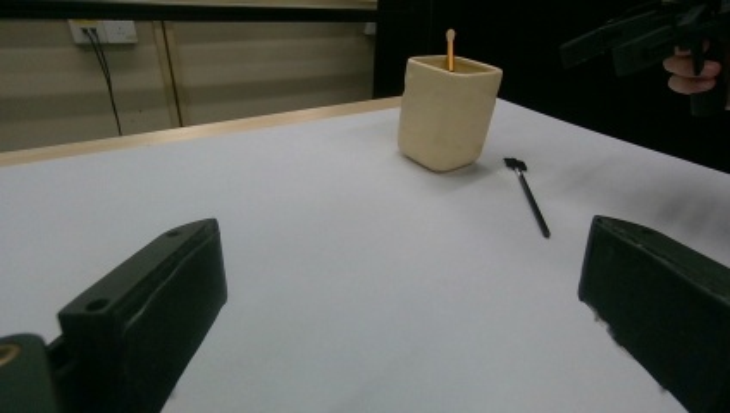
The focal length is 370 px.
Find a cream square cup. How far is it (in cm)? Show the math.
Position in the image: (448, 112)
Endpoints: (402, 107), (490, 121)
Apparent size = sqrt((490 - 402)**2 + (121 - 107)**2) = 89 px
True size ~ 9.9 cm
Depth = focal length * true size / apparent size = 370 * 9.9 / 89 = 41.2 cm
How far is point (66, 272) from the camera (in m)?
0.247
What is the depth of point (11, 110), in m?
1.113
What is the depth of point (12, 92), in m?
1.096
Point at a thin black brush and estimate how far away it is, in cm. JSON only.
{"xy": [527, 193], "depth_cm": 39.4}
